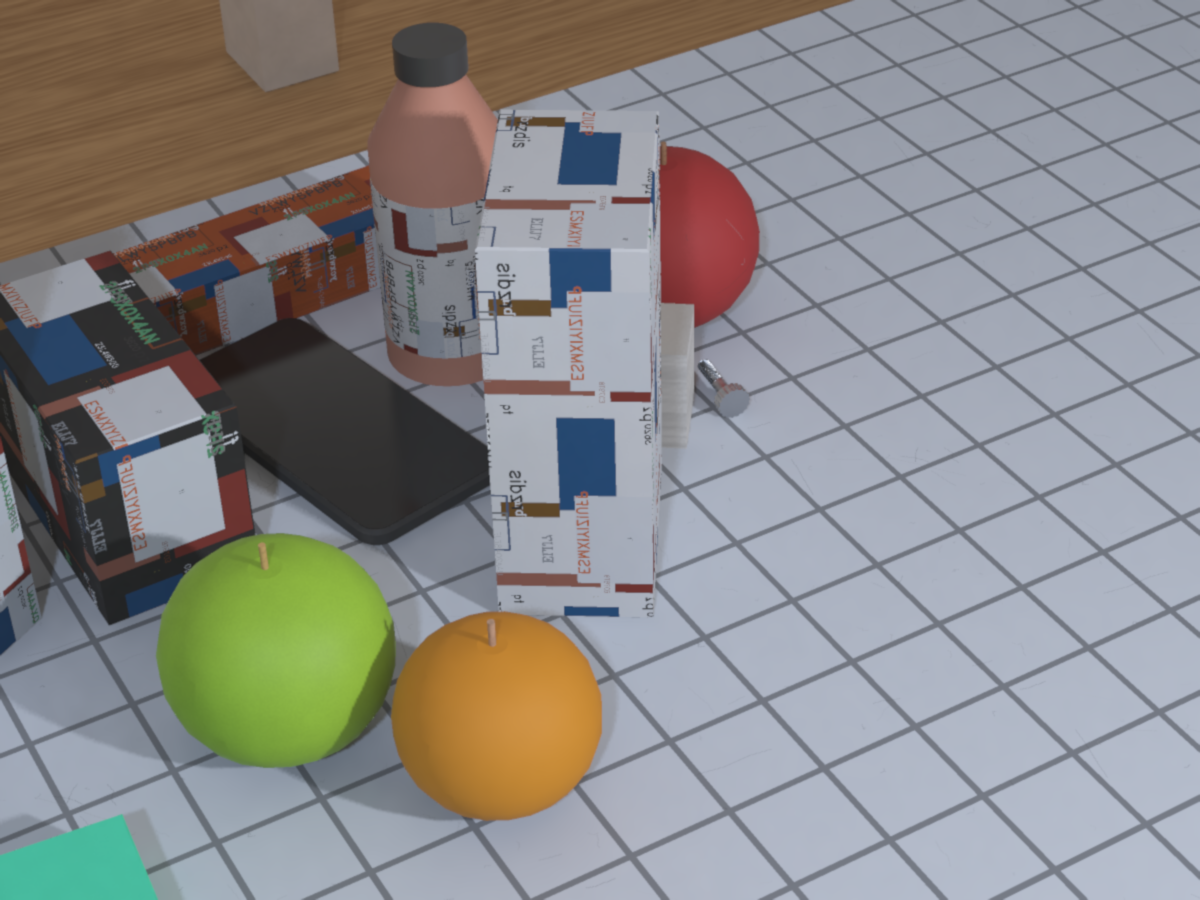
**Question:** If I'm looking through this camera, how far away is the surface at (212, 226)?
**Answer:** 41.5 inches

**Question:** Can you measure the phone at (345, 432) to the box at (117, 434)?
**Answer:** 5.4 inches

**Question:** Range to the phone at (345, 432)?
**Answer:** 38.5 inches

